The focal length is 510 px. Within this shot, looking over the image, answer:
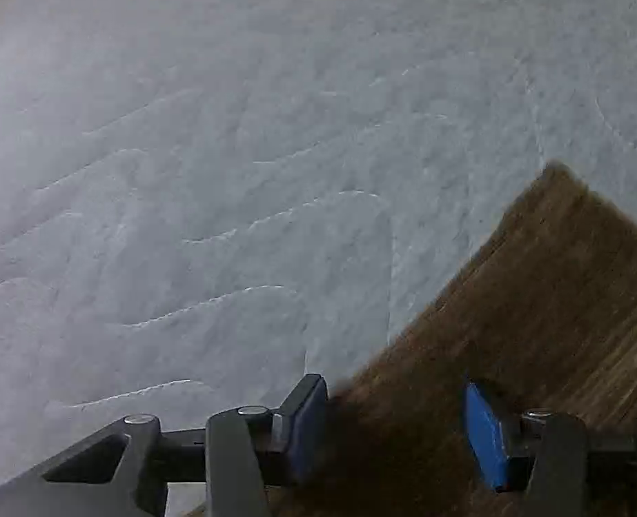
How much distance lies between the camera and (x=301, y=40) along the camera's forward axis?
0.27 metres

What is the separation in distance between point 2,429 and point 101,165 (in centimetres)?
15.5

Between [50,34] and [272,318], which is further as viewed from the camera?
[50,34]

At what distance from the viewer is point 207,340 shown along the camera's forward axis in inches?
7.64

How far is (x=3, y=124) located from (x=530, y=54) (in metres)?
0.41

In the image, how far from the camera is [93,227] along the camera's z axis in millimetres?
254

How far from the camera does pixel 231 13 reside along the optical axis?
316 millimetres

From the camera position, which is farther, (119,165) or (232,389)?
(119,165)

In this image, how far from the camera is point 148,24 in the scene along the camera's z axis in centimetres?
35.7

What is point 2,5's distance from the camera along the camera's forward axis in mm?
642

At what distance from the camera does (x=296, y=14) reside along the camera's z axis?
288 millimetres

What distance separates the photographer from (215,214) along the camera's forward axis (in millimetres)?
225

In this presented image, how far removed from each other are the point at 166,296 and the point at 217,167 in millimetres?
67

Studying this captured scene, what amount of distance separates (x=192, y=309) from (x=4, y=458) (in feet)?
0.42

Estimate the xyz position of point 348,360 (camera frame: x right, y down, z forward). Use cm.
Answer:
(1.0, 3.4, 16.9)

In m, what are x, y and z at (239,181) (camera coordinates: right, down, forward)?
(-0.036, -0.035, 0.230)

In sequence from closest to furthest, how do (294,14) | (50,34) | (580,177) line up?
1. (580,177)
2. (294,14)
3. (50,34)

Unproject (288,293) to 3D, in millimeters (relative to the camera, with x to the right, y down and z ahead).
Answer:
(-11, 13, 192)

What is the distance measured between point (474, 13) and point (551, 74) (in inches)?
2.42

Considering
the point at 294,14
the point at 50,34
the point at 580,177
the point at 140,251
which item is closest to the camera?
the point at 580,177

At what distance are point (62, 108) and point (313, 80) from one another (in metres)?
0.21

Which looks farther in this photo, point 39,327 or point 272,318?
point 39,327

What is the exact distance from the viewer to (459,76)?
217mm
